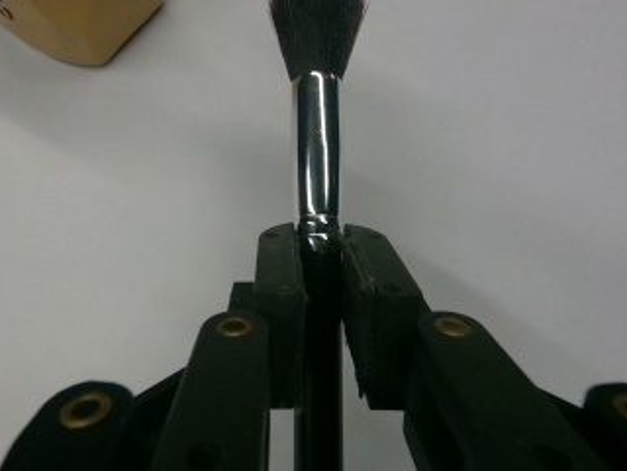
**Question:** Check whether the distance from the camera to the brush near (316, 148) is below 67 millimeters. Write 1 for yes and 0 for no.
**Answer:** 0

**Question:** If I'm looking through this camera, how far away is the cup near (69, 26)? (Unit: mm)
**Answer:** 152 millimeters

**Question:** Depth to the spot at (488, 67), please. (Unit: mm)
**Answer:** 185 millimeters

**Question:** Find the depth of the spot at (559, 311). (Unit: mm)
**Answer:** 154 millimeters

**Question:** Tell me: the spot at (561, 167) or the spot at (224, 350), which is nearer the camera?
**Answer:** The spot at (224, 350)

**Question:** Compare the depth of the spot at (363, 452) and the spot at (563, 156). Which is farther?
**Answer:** The spot at (563, 156)

